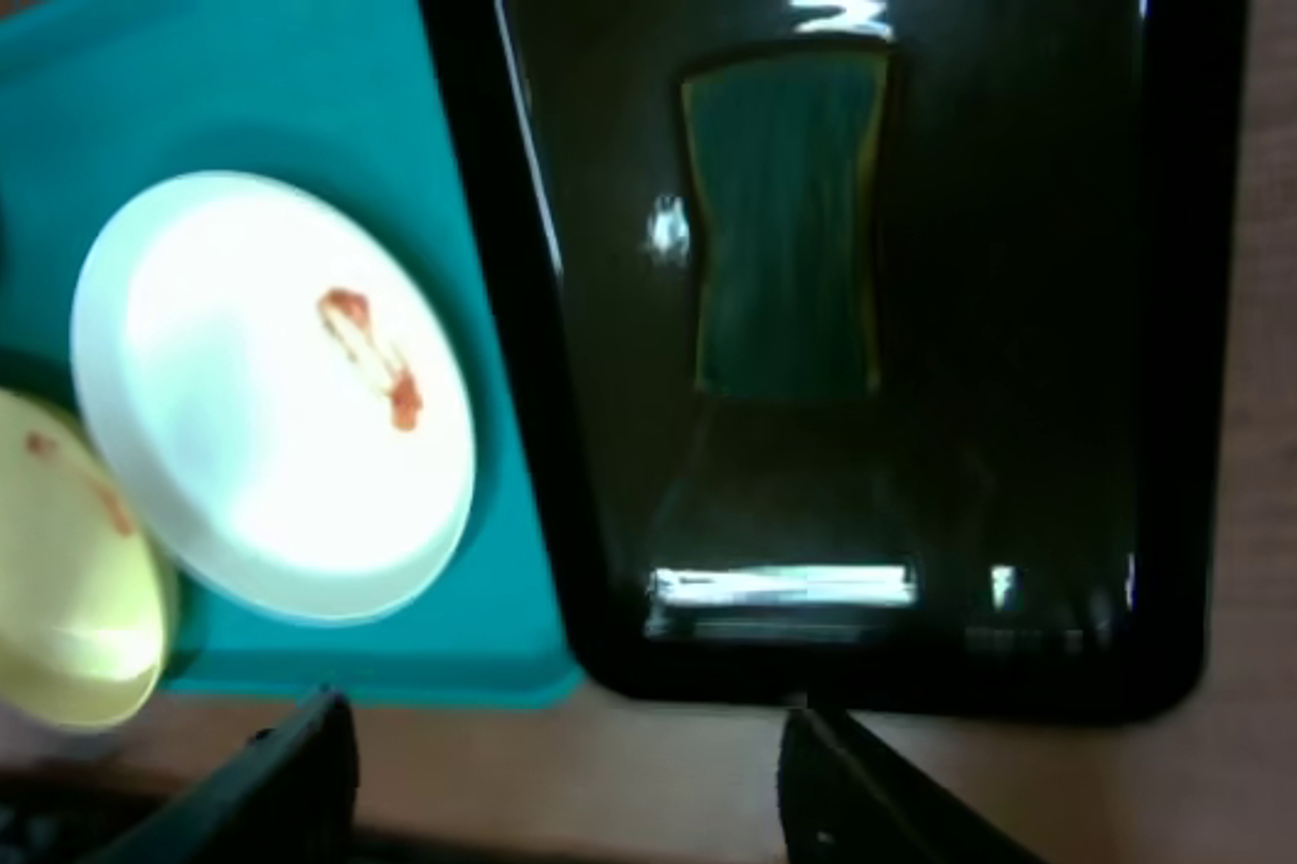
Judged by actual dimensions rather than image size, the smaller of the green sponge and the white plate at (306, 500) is the green sponge.
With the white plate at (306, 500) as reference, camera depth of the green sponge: closer.
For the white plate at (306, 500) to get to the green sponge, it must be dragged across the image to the right.
